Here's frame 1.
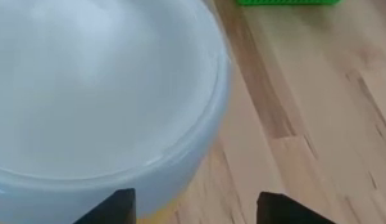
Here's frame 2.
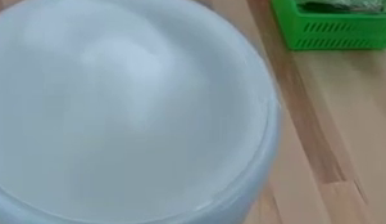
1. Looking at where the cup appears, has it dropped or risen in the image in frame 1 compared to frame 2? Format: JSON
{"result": "risen"}
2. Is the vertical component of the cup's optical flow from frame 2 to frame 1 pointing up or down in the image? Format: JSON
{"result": "up"}
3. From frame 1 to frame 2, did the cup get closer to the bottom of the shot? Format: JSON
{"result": "yes"}
